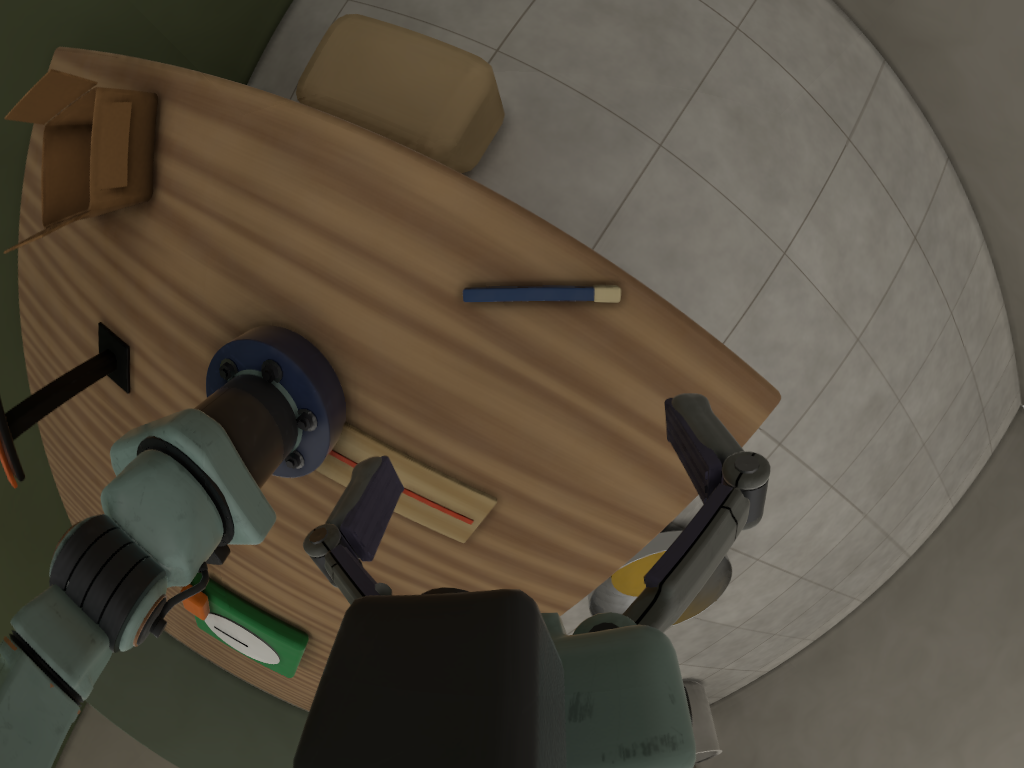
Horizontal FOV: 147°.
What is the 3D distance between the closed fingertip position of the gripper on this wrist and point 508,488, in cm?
33.4

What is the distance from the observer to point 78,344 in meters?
0.390

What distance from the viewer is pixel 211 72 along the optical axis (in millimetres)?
622

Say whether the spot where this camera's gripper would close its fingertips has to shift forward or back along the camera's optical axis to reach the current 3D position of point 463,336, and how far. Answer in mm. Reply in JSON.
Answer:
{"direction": "forward", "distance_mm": 243}

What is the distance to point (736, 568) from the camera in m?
1.556

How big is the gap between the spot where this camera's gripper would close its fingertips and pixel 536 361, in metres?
0.255

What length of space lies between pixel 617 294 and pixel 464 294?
134mm

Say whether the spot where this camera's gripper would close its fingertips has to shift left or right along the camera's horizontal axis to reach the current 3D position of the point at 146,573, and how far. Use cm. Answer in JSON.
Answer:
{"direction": "left", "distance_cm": 23.8}

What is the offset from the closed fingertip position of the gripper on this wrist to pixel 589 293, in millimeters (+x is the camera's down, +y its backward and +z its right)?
(-99, -208, 63)

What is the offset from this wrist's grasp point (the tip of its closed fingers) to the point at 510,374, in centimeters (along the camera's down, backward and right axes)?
(-3.0, -25.7, -0.6)

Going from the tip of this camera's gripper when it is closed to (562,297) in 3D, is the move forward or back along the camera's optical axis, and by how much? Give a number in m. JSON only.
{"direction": "forward", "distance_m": 0.211}

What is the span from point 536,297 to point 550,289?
0.046ft

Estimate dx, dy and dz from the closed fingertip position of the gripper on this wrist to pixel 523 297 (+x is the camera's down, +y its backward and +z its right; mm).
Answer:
(-96, -212, 6)

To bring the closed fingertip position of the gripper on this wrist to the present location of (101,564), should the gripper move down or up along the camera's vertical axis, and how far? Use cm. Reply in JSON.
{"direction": "down", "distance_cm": 9.0}

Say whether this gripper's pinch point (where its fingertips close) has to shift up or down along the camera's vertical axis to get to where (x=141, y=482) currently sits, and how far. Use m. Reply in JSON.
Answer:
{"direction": "down", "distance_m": 0.049}

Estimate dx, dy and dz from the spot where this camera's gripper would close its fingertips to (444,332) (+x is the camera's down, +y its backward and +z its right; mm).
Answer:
(-69, -241, -68)

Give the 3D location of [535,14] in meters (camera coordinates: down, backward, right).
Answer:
(-0.971, -0.725, 0.062)

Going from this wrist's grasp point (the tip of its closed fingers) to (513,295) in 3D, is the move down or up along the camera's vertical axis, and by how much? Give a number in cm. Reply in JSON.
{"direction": "up", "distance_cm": 9.7}

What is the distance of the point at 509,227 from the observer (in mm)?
326
